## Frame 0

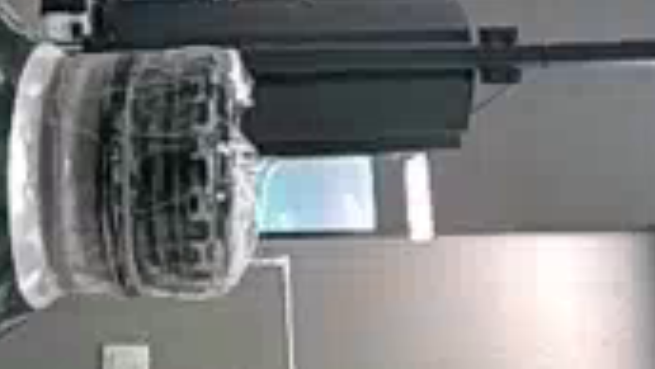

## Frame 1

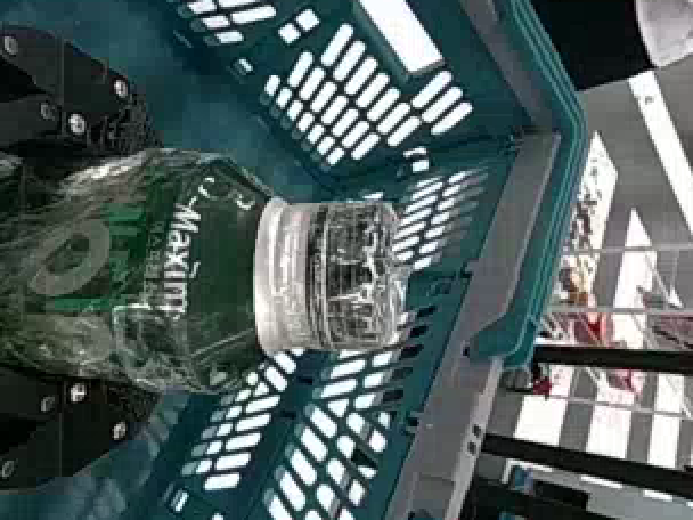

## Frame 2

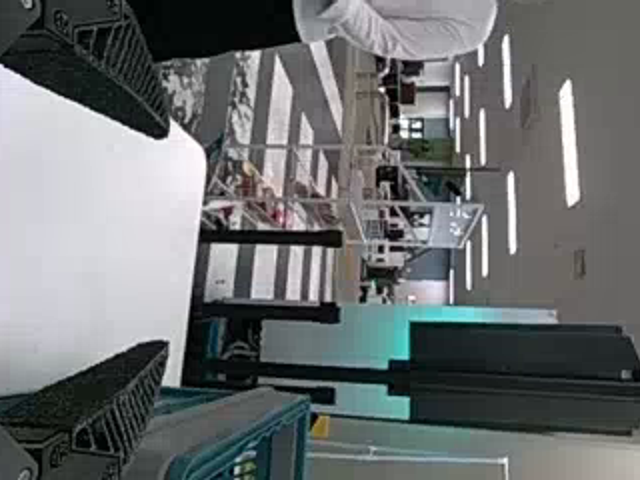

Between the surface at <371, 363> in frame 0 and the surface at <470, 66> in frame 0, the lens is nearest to the surface at <470, 66> in frame 0.
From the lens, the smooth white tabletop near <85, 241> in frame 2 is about 0.49 m away.
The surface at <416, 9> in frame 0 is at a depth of 1.75 m.
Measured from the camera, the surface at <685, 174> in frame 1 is 4.20 m away.
